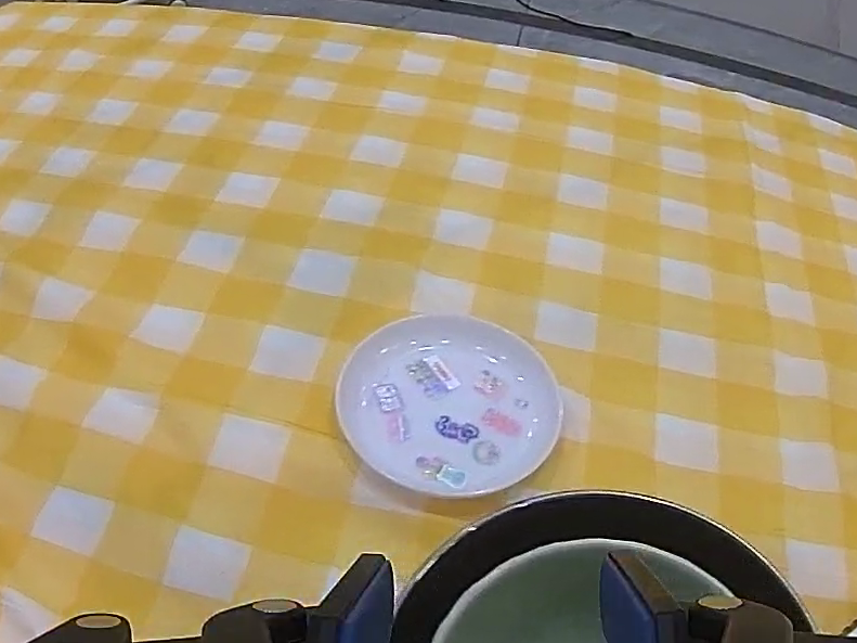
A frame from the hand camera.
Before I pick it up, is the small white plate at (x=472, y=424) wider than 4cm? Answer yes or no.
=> Yes
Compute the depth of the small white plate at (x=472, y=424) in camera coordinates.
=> 35.5cm
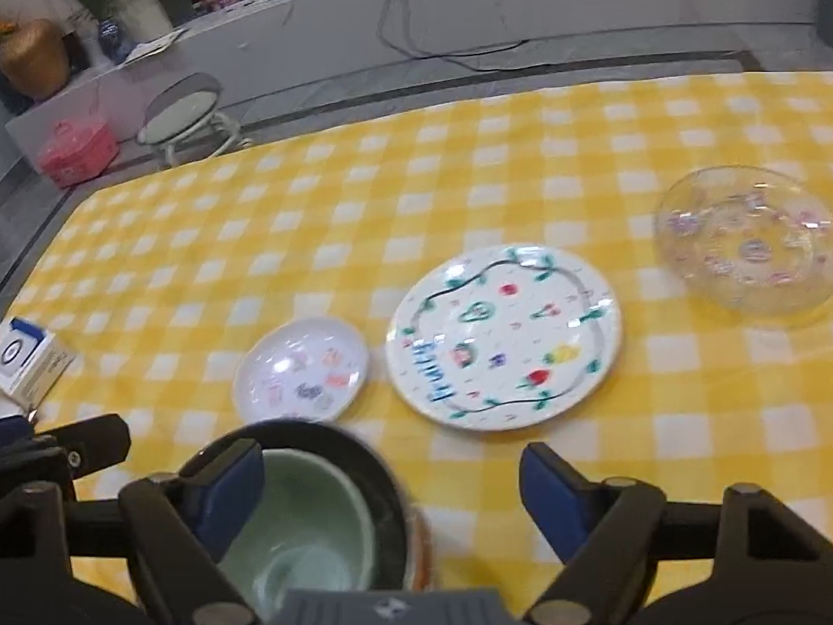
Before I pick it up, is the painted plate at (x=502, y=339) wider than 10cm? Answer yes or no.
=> Yes
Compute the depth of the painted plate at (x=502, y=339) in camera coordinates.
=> 35.6cm
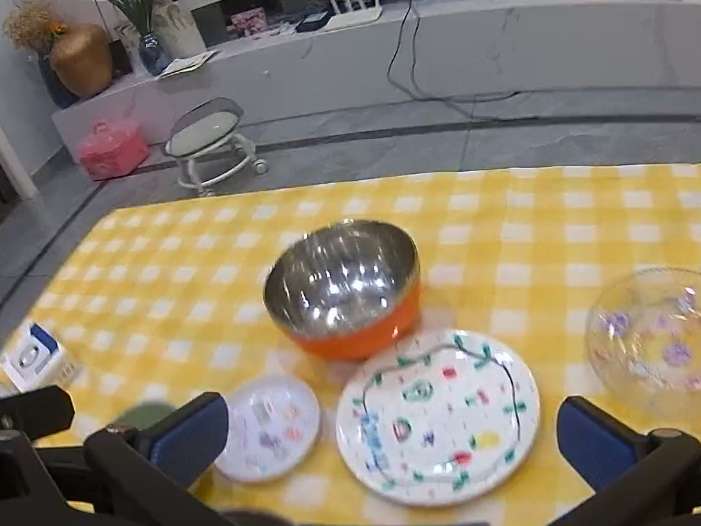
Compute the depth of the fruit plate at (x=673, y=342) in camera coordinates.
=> 36.4cm
